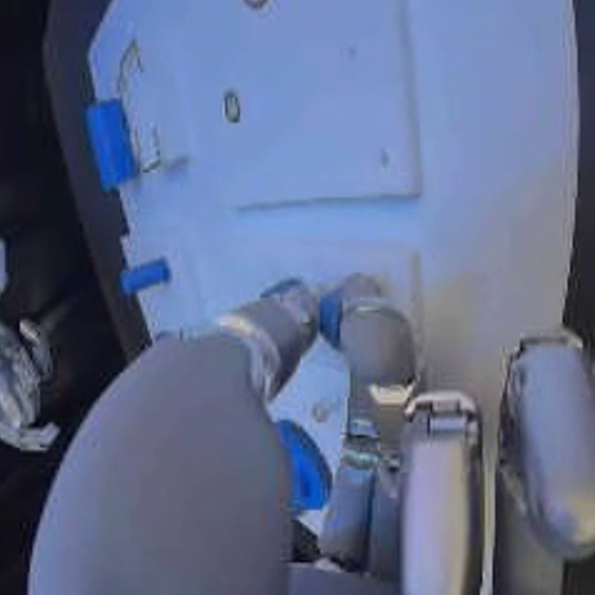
[request] What's the camera's distance to the spot at pixel (493, 133)? Answer in a sentence.
[reply] I'd say 8.9 centimetres.
[request] From the camera, how far is the spot at pixel (506, 268)? Answer in a sentence.
[reply] It's about 9.7 centimetres away.
[request] From where the camera stands, is the spot at pixel (491, 343) or the spot at pixel (63, 66) closer? Tell me briefly.
[reply] The spot at pixel (491, 343), it seems.
